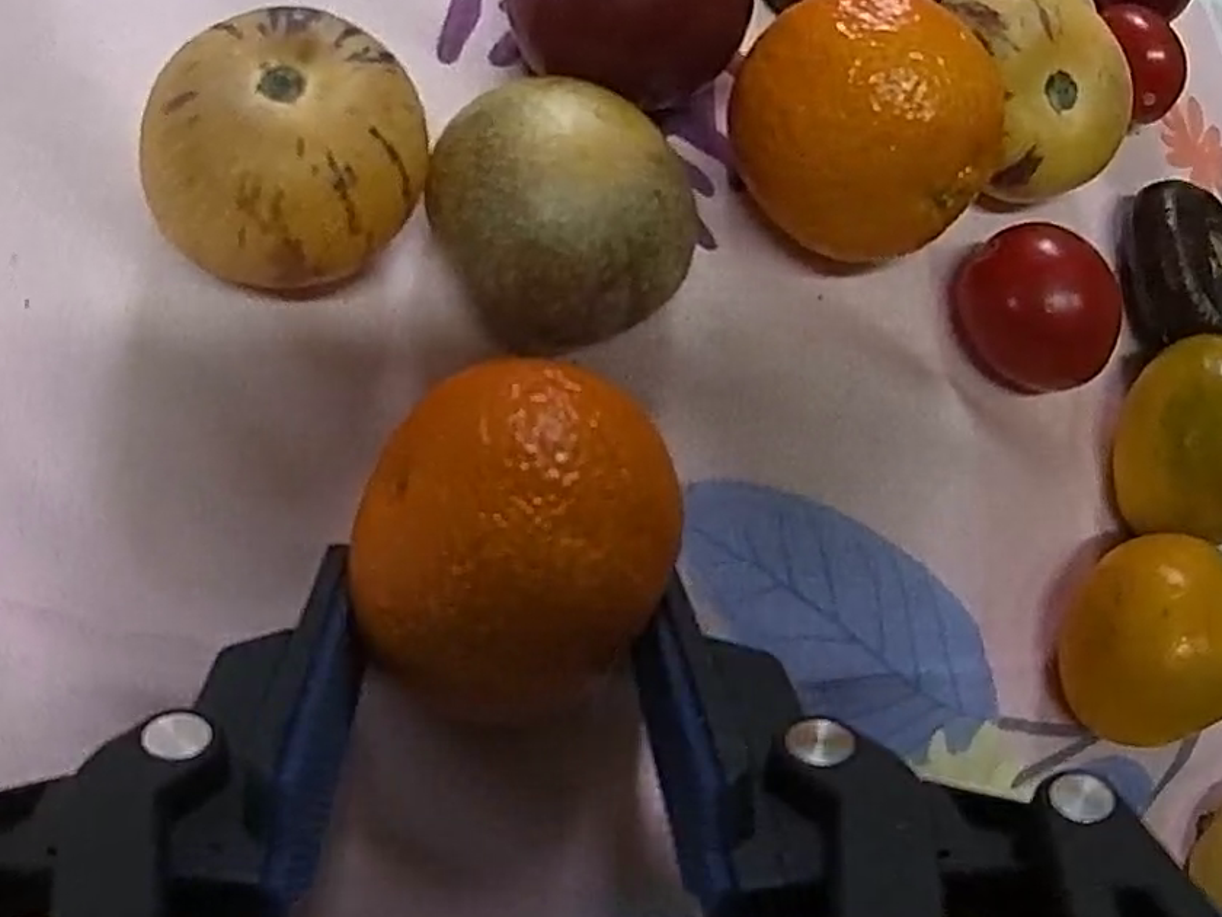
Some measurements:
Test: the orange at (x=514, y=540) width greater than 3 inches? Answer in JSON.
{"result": false}
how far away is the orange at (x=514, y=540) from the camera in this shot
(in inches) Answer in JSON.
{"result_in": 3.7}
